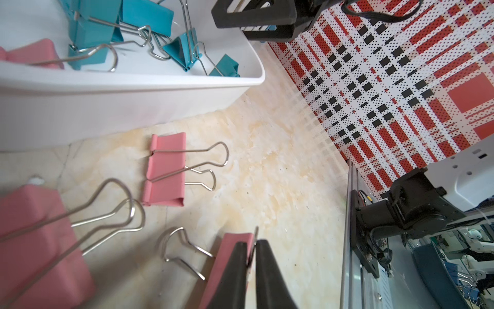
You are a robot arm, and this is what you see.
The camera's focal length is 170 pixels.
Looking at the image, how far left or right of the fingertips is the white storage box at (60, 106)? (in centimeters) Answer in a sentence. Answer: Compared with the fingertips, the white storage box at (60, 106) sits off to the side by 7.5 centimeters left.
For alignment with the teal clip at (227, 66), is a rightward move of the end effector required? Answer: no
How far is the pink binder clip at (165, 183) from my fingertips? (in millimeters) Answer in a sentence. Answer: Measured from the fingertips, the pink binder clip at (165, 183) is 68 millimeters away.
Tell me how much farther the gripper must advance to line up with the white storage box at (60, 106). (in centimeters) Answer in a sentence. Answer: Measured along the approach axis, the fingertips are short of the white storage box at (60, 106) by 0.7 centimeters.
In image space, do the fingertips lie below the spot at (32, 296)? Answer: No.
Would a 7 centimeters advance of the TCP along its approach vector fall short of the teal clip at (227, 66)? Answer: yes
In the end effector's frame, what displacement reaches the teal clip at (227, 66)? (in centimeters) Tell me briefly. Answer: Move 2.4 centimeters left, 8.2 centimeters up and 14.3 centimeters forward.
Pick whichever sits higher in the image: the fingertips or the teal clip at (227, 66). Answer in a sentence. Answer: In the image, the teal clip at (227, 66) appears higher than the fingertips.
